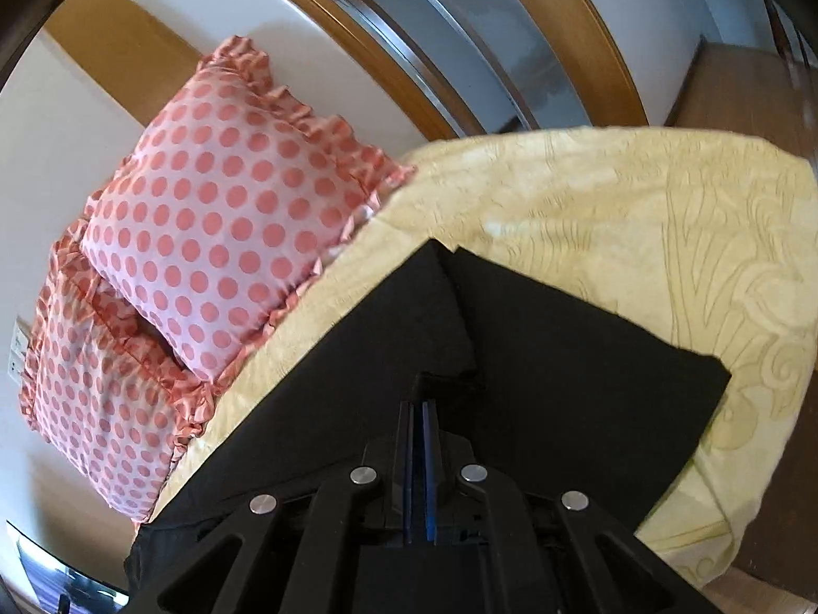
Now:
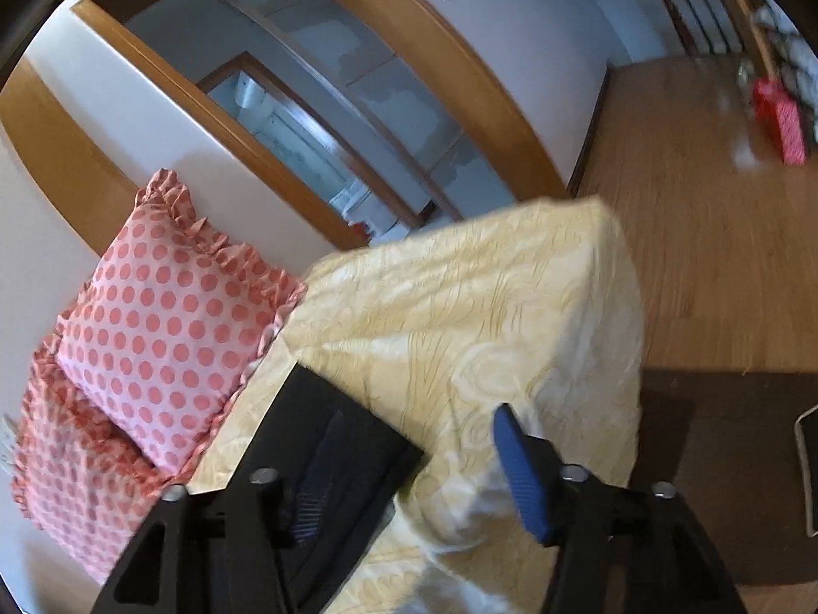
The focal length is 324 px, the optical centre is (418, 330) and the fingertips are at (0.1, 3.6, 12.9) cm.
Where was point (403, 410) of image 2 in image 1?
[672, 321]
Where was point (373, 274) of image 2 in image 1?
[536, 158]
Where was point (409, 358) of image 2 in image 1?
[665, 256]
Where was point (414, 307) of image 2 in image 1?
[639, 198]
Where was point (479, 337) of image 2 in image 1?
[757, 255]
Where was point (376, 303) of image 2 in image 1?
[561, 186]
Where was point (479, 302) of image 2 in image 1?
[732, 216]
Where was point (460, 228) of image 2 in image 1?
[666, 131]
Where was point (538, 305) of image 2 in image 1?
[798, 240]
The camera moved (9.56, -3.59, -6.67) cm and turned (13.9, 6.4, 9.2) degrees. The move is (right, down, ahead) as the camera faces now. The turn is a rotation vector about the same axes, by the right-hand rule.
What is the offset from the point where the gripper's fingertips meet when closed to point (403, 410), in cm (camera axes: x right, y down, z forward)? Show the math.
Match in image 1: (672, 321)
Lens distortion: too large to triangulate
Depth: about 17.4 cm
Right of the camera = (x - centre x) * depth / focal length = (403 - 418) * 17.4 / 324 = -0.8 cm
Down from the camera = (y - centre y) * depth / focal length = (410 - 330) * 17.4 / 324 = 4.3 cm
Offset = (right, down, depth) - fingertips = (-0.8, 4.3, 17.4) - (0.1, 3.6, 12.9) = (-0.9, 0.7, 4.5) cm
Between the fingers? no
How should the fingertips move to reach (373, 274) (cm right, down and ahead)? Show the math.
Match in image 1: (536, 158)
Lens distortion: too large to triangulate
Depth: about 32.7 cm
Right of the camera = (x - centre x) * depth / focal length = (373 - 418) * 32.7 / 324 = -4.5 cm
Down from the camera = (y - centre y) * depth / focal length = (274 - 330) * 32.7 / 324 = -5.7 cm
Offset = (right, down, depth) - fingertips = (-4.5, -5.7, 32.7) - (0.1, 3.6, 12.9) = (-4.6, -9.3, 19.8) cm
Between the fingers? no
